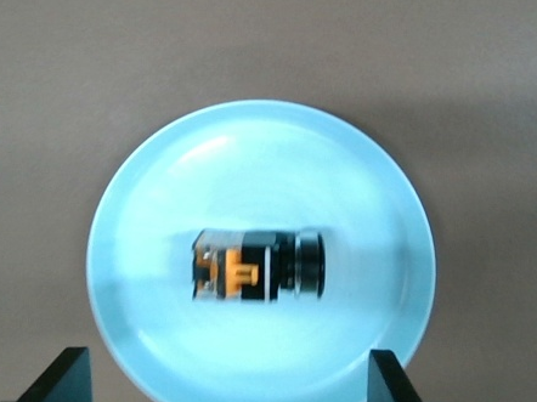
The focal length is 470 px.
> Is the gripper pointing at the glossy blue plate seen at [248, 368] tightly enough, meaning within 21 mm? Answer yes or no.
No.
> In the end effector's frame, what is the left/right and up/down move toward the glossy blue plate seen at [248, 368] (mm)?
4 mm right, then 46 mm down.
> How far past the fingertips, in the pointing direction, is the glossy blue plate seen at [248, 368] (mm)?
103 mm.
